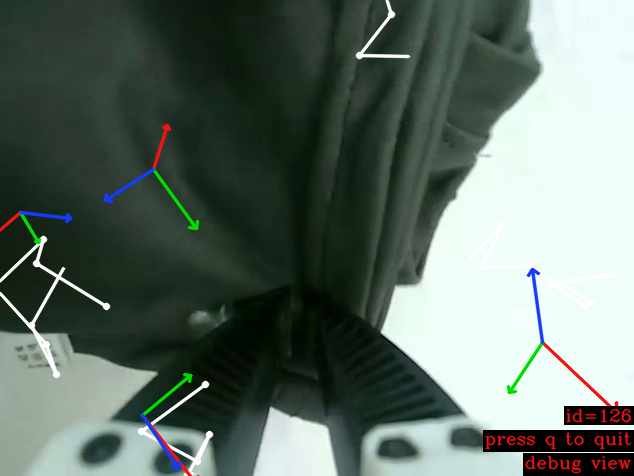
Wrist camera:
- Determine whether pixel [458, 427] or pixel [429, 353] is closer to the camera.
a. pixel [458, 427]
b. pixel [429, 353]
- a
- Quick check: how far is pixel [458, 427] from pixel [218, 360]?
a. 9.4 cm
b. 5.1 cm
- b
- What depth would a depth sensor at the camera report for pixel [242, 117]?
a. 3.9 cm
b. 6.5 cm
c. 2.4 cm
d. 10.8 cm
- d
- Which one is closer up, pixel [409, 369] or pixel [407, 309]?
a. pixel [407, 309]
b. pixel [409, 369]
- b
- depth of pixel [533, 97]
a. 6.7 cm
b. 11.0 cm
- b
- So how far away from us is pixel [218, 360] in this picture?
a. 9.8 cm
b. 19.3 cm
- a
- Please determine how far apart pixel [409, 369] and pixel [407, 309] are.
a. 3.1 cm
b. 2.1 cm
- a
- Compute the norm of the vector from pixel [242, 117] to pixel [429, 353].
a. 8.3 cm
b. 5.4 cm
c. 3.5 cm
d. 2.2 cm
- a
